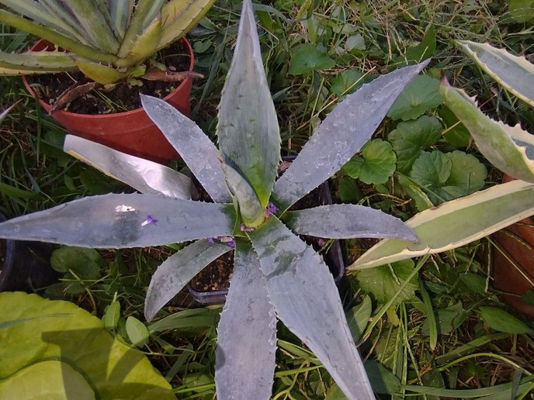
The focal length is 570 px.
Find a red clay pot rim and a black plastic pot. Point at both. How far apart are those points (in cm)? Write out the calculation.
Red clay pot rim: pixel (107, 116), depth ~ 53.8 cm
Black plastic pot: pixel (328, 258), depth ~ 53.7 cm
Gap across the image ~ 24.9 cm
Depth gap = 53.8 - 53.7 = 0.1 cm
Total distance = sqrt(gap across the image**2 + depth gap**2) = sqrt(24.9**2 + 0.1**2) = 24.9 cm
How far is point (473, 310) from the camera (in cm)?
56.4
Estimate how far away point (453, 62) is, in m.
0.691
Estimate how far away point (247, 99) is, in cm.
45.4
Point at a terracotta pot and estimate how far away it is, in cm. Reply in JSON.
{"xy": [127, 121], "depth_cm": 54.7}
